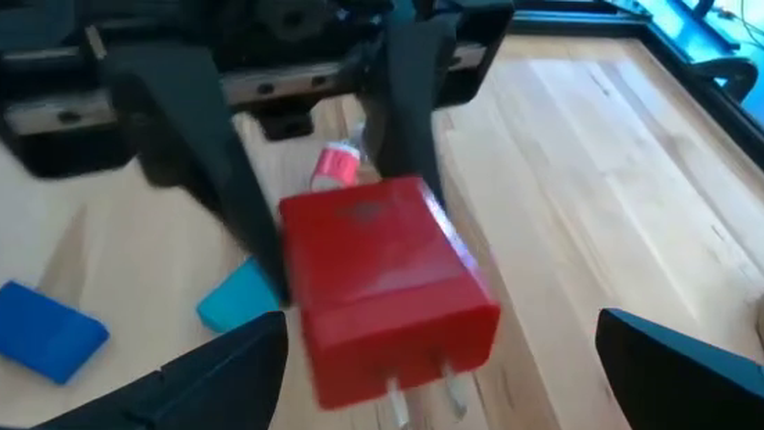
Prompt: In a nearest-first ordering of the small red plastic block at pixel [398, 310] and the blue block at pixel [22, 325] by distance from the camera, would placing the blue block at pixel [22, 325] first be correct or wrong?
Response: wrong

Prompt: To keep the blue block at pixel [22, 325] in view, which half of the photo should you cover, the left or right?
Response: right

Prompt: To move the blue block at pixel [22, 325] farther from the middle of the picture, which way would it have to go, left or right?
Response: left

